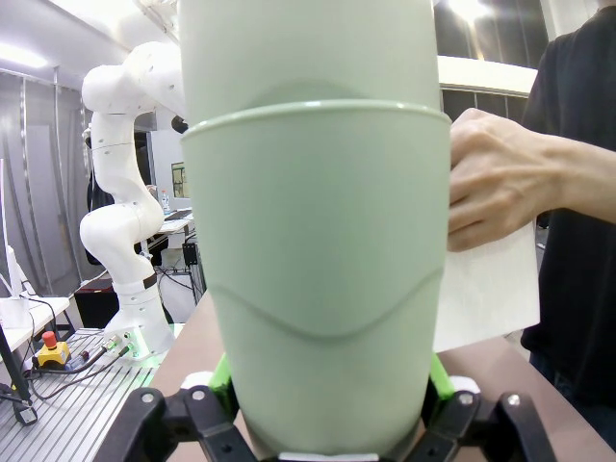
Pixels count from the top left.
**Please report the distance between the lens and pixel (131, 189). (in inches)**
35.0 inches

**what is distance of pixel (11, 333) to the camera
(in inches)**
27.2 inches

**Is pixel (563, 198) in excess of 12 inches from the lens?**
nope

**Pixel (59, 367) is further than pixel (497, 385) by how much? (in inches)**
14.4 inches

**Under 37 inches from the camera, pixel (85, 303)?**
nope

